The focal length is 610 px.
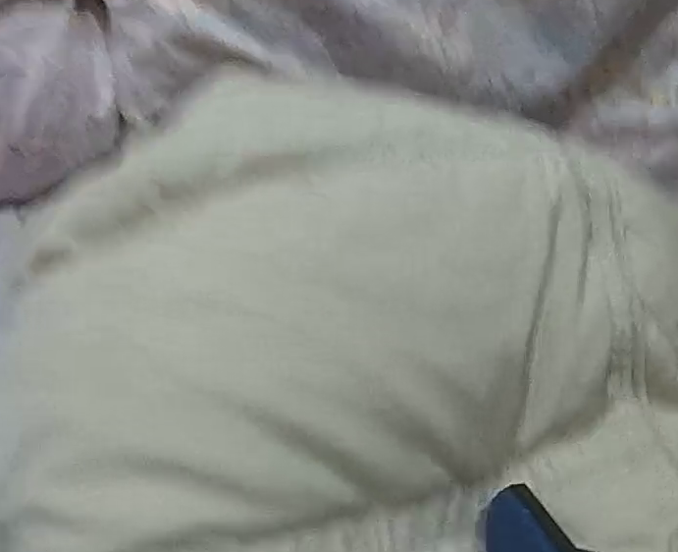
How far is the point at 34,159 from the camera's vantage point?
0.273 metres

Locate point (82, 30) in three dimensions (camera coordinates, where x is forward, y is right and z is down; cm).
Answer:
(27.8, -12.9, -13.2)

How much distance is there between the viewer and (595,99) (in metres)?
0.334

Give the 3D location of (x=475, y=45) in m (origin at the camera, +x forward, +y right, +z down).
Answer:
(0.295, 0.074, -0.120)

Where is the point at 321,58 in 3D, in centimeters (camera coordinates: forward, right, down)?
(28.3, -0.6, -10.7)

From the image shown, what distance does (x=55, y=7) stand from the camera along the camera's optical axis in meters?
0.271

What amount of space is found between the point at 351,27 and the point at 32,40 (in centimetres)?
15.9

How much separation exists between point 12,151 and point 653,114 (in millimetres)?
368

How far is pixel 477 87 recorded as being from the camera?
303 mm

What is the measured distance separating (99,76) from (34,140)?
0.047m

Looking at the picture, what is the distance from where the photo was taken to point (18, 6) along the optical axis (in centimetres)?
25.9

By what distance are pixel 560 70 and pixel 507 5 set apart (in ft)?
0.154

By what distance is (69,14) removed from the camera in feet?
0.900

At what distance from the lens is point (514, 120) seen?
321mm

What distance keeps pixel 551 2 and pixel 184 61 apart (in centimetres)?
19.5

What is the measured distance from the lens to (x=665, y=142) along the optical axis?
338 millimetres

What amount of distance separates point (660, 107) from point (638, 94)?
0.057 ft

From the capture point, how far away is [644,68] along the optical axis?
327mm
